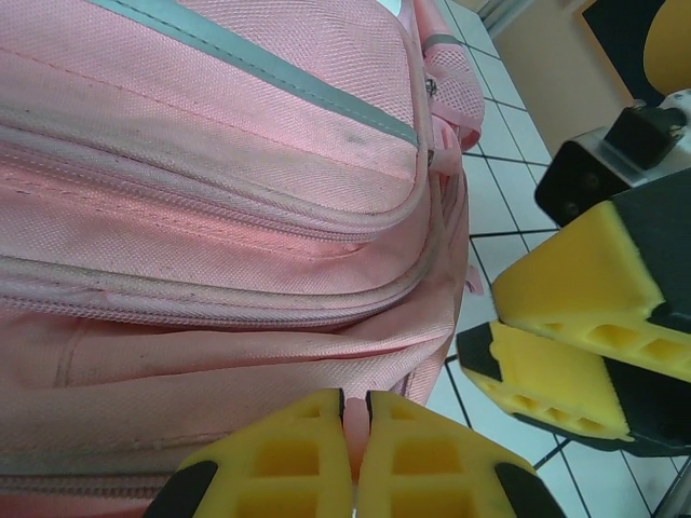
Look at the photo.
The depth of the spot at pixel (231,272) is 15 centimetres.
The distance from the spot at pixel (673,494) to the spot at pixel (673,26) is 59 centimetres.
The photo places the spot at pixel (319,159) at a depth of 17 centimetres.
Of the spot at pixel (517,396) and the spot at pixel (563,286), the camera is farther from the spot at pixel (517,396).
